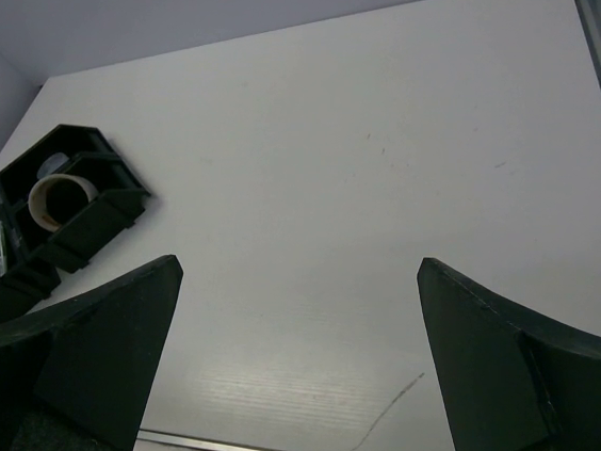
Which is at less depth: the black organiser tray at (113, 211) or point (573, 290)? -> point (573, 290)
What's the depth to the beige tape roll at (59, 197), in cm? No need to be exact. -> 66 centimetres
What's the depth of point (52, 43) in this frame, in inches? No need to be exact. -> 36 inches
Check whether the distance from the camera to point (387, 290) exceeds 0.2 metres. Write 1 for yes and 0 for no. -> 1
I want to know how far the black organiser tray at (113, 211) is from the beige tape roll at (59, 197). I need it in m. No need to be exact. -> 0.12 metres
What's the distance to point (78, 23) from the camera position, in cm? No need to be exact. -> 85 centimetres
